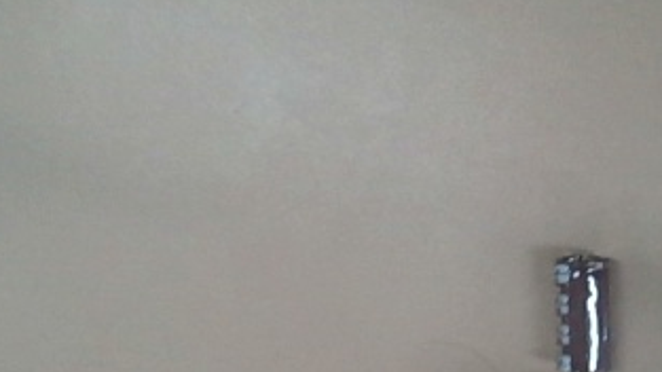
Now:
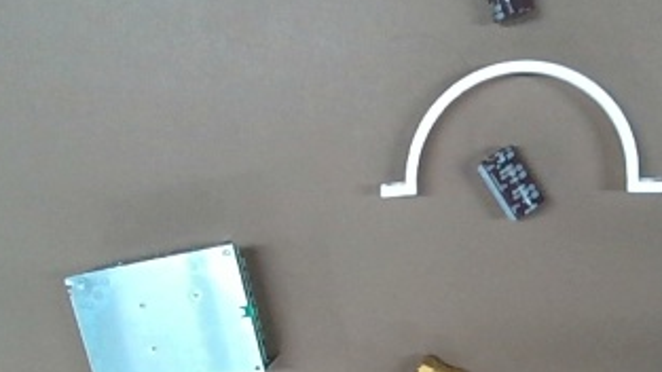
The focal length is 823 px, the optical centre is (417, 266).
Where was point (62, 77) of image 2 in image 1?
[41, 265]
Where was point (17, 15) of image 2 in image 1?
[11, 183]
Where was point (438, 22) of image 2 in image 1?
[491, 341]
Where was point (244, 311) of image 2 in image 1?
out of view
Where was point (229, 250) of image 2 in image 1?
out of view
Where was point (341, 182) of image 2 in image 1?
out of view
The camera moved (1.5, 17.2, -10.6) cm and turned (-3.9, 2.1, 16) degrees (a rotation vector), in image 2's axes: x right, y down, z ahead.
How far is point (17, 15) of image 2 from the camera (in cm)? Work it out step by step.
In image 1: (11, 183)
Lens distortion: small
With the camera's turn undone = (11, 183) rotated by (3.9, -2.1, -16) degrees = (-44, 247)
Parallax in y = 247 - 15 = 232 px
Pixels from centre = 247 - 266 = -19 px
Depth = (focal length * move down - pixels from centre * move ahead) / parallax = (823 * 17.2 - (-19) * (-10.6)) / 232 = (14155.6 - 201.4) / 232 = 13954.2 / 232 = 60.1 cm
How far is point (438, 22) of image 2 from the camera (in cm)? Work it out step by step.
In image 1: (491, 341)
Lens distortion: small
With the camera's turn undone = (491, 341) rotated by (3.9, -2.1, -16) degrees = (471, 266)
Parallax in y = 266 - 22 = 244 px
Pixels from centre = 266 - 266 = 0 px
Depth = (focal length * move down - pixels from centre * move ahead) / parallax = (823 * 17.2 - 0 * (-10.6)) / 244 = (14155.6 - 0) / 244 = 14155.6 / 244 = 58.0 cm
